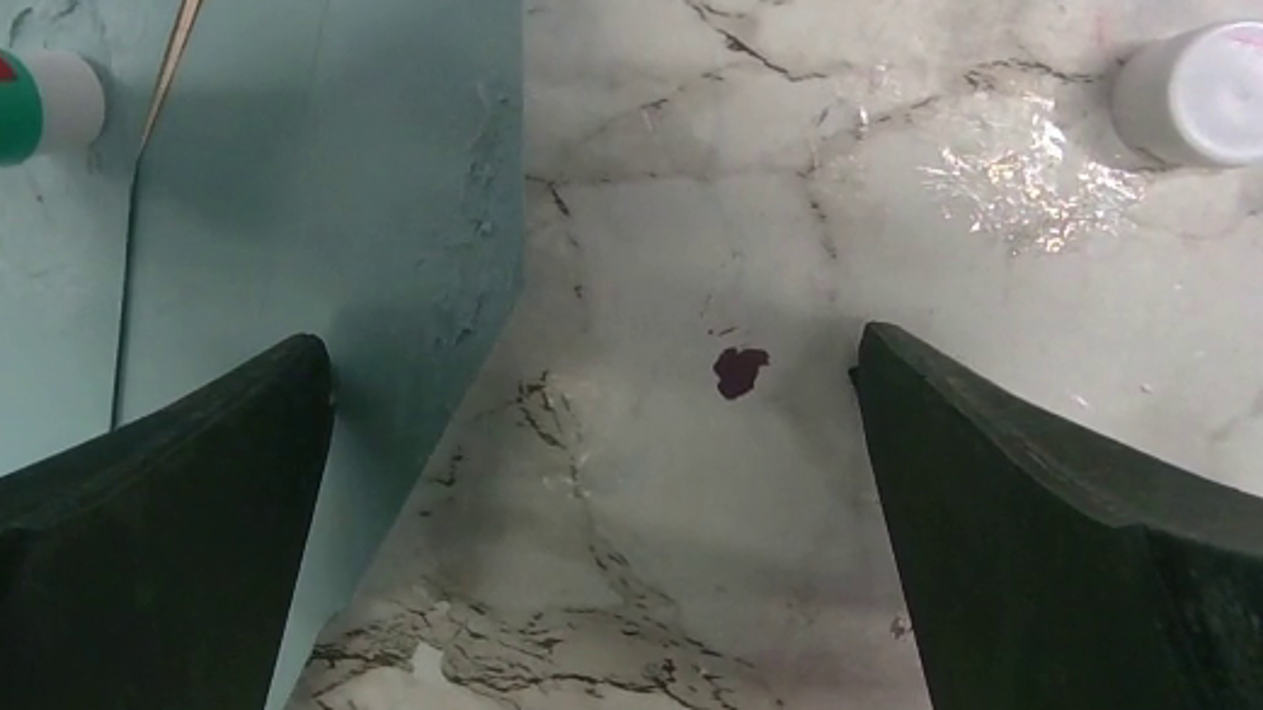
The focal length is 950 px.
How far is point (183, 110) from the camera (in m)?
0.165
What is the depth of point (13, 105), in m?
0.146
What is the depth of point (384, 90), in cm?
16.0
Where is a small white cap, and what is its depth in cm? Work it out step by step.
Pixel: (1218, 95)
Endpoints: (1218, 25), (1218, 165)
Apparent span = 165 - 25 = 140 px
True span: about 1.8 cm
Distance = focal length * true span / apparent span = 950 * 1.8 / 140 = 12.2 cm
